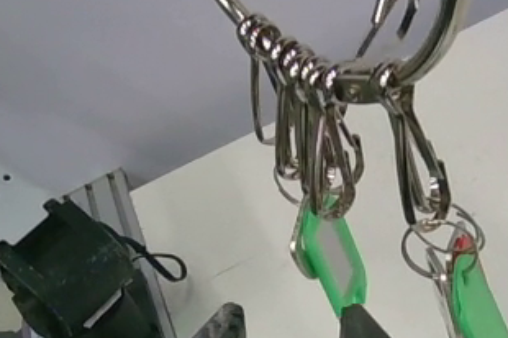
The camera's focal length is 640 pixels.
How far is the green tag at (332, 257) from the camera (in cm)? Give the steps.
Physical size ≈ 1.4 cm
Endpoints: (304, 269), (356, 248)
Size in pixels = √((356 − 304)² + (269 − 248)²) = 56 px
Depth = focal length × physical size ÷ size in pixels = 640 × 1.4 ÷ 56 = 16.0 cm
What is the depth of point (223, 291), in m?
0.57
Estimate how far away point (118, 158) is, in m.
0.79
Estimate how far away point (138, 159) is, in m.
0.80
